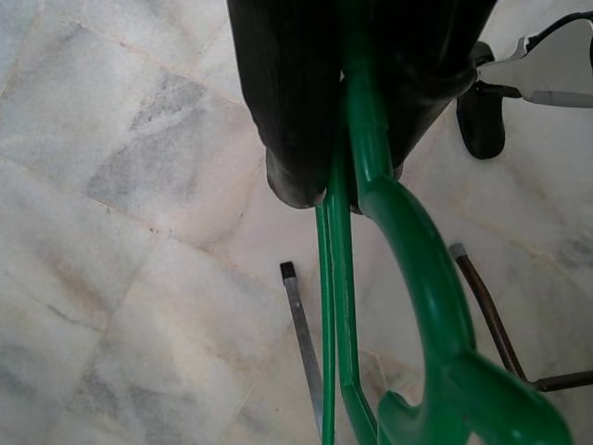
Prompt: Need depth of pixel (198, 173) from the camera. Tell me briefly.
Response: 60 centimetres or so.

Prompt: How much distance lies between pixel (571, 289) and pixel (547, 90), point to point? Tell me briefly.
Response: Around 42 centimetres.

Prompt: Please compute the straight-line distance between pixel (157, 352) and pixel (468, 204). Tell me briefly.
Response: Approximately 59 centimetres.

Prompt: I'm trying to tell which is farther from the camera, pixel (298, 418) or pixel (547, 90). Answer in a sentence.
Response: Pixel (298, 418) is more distant.

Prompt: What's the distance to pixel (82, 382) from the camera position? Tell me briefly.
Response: Roughly 61 centimetres from the viewpoint.

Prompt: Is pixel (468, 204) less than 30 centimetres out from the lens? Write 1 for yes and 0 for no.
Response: 0

